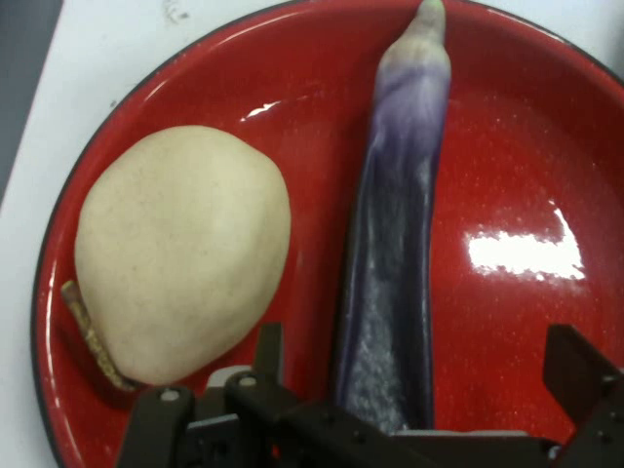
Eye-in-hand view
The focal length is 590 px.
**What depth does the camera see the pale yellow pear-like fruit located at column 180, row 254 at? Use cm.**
approximately 19.0 cm

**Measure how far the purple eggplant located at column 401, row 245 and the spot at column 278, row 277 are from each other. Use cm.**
approximately 4.8 cm

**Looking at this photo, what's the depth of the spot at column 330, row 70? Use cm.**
approximately 26.7 cm

